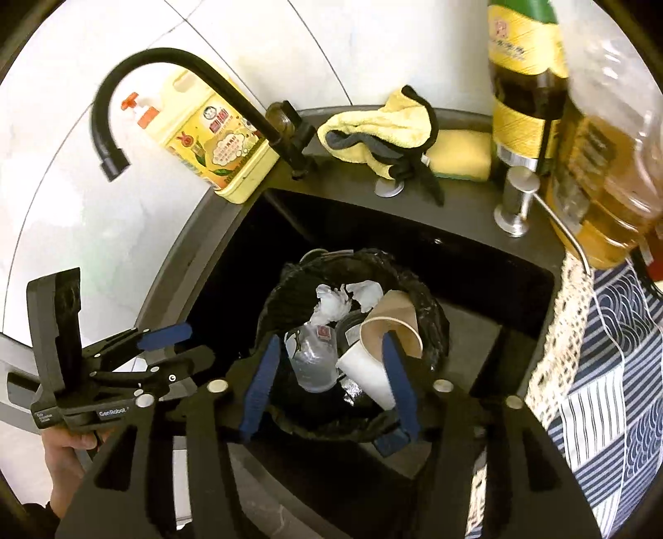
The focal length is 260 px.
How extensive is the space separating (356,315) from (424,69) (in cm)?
34.0

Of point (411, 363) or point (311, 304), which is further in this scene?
point (311, 304)

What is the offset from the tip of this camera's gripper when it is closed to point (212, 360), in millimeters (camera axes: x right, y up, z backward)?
(-90, -29, -44)

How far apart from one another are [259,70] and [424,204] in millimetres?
328

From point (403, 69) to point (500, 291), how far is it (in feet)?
0.886

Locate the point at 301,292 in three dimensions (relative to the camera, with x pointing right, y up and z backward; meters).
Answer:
(-0.040, -0.025, -0.376)

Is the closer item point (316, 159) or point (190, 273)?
point (316, 159)

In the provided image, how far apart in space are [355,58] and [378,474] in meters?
0.552

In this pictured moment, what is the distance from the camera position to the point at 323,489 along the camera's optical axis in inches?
7.98

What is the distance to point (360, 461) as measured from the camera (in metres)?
0.304

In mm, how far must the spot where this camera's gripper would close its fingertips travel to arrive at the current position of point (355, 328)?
236

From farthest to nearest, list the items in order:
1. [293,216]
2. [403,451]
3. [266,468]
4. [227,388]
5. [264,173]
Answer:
[293,216] > [264,173] > [403,451] > [266,468] > [227,388]

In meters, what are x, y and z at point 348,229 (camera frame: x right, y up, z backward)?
(0.027, 0.061, -0.344)

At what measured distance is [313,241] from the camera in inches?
18.47

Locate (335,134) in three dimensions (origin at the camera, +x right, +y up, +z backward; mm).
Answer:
(9, 179, -290)

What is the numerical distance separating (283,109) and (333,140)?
0.263 feet

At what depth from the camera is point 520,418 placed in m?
0.055

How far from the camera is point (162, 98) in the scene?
22.7 centimetres

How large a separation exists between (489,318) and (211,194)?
48.1 centimetres

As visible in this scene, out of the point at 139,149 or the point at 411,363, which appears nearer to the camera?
the point at 411,363

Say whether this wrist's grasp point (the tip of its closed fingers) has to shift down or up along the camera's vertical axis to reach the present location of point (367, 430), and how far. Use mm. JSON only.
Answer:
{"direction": "down", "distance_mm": 121}

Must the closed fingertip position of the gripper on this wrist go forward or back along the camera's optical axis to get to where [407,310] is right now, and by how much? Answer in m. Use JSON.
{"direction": "forward", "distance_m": 0.120}

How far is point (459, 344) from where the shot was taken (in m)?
0.328

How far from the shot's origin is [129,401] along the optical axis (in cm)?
10.7

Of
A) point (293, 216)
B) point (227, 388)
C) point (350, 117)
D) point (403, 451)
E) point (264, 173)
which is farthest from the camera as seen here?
point (293, 216)

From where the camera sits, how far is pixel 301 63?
258mm

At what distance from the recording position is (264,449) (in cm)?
23.3
